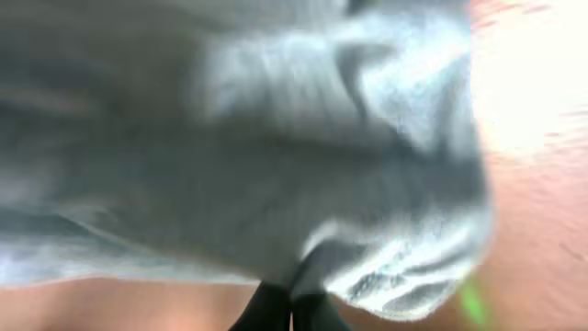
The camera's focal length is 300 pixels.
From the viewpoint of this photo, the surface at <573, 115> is 84mm away.
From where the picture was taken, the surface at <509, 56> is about 75mm away.
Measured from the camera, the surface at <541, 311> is 166mm away.
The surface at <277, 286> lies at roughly 72mm from the camera.
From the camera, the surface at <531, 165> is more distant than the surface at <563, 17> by 30mm.
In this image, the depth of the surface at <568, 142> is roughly 90mm.
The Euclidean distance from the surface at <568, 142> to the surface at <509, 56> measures 39mm.
